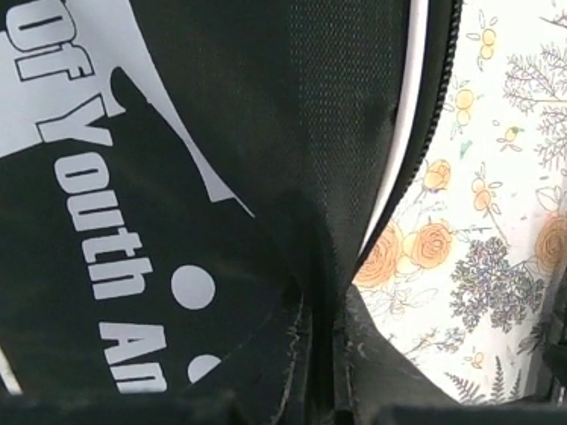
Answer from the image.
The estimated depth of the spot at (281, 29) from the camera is 12 cm.
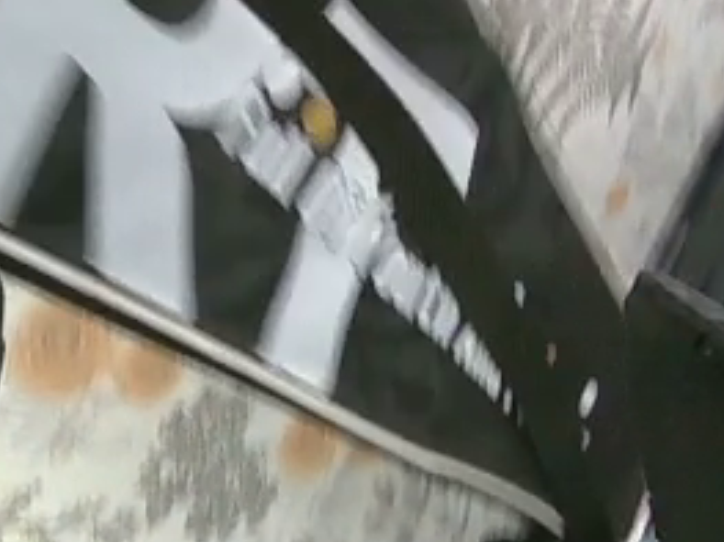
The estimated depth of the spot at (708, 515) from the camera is 12 cm.
